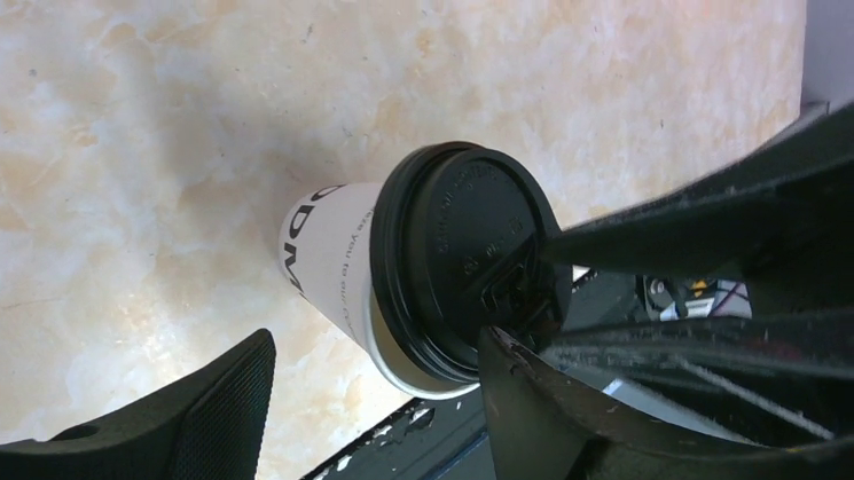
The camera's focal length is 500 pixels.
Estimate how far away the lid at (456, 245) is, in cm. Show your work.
Actual span ~ 6.8 cm
Opposite edges: (402, 162), (511, 330)
Span in the image = sqrt((511 - 402)**2 + (330 - 162)**2) = 200 px
Distance from the camera = focal length * actual span / span in the image = 500 * 6.8 / 200 = 17.0 cm
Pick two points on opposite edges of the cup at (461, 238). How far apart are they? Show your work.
Actual span ~ 9.1 cm
Opposite edges: (341, 328), (537, 183)
Span in the image = sqrt((537 - 341)**2 + (328 - 183)**2) = 244 px
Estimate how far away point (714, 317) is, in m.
0.126
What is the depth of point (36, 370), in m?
0.212
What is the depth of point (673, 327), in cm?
13.4
